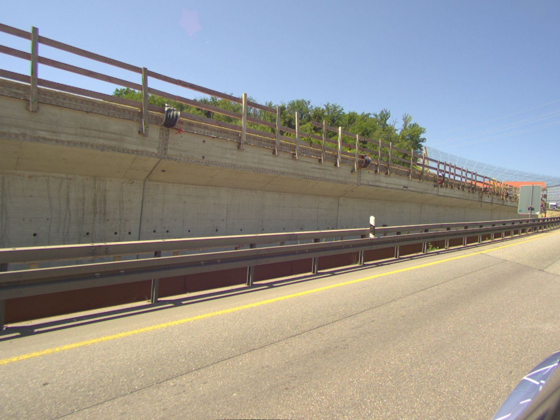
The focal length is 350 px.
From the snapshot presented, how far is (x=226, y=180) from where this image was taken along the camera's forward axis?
11784mm

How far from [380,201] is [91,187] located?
15514 mm

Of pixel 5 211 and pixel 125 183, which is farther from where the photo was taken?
pixel 125 183

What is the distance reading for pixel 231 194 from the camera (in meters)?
12.4

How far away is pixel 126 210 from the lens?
9.71 metres

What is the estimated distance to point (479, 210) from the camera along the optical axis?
114ft

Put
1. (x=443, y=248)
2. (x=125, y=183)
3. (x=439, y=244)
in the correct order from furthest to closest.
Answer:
(x=439, y=244)
(x=443, y=248)
(x=125, y=183)

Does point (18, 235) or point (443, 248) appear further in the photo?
point (443, 248)

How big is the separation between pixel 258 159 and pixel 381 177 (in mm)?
8555

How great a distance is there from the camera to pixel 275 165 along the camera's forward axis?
12.5 m

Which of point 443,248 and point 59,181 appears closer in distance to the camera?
point 59,181

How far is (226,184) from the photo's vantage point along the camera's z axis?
1206 cm

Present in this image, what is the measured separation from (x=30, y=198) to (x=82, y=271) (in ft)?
7.16

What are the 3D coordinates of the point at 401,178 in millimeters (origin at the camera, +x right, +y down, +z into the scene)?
(6714, -1685, 19755)

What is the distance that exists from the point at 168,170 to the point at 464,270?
821 cm

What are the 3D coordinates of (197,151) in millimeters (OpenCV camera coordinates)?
(-2443, -1678, 10120)

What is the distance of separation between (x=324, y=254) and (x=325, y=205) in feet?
28.6

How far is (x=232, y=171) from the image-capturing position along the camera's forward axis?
11.3 metres

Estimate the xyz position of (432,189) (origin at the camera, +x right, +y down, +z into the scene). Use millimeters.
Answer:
(9633, -1281, 22872)

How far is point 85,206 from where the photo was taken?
352 inches

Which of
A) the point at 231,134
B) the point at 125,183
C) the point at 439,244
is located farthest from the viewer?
the point at 439,244

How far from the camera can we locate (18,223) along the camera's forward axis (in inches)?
310

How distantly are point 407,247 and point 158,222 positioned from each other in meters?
8.61
